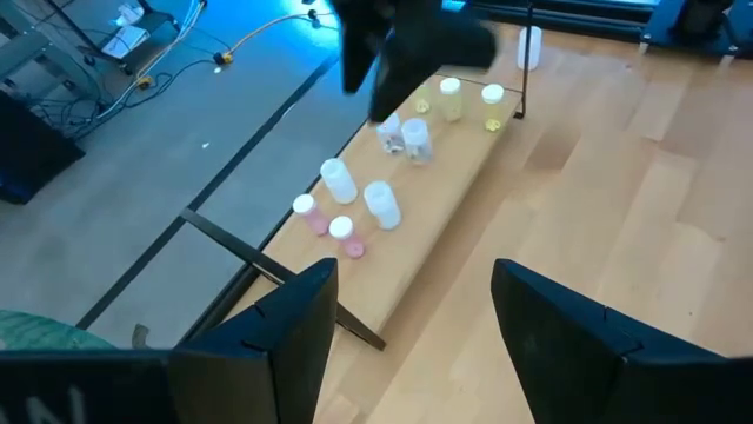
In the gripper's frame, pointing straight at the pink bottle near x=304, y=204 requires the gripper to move down.
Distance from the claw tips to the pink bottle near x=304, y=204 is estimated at 367 millimetres.
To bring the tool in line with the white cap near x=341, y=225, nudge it left.
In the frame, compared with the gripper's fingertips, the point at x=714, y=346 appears lower.
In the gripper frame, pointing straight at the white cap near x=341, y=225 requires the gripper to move down.
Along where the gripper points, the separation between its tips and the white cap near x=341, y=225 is 302 millimetres.
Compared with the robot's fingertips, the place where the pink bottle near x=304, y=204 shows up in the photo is higher.
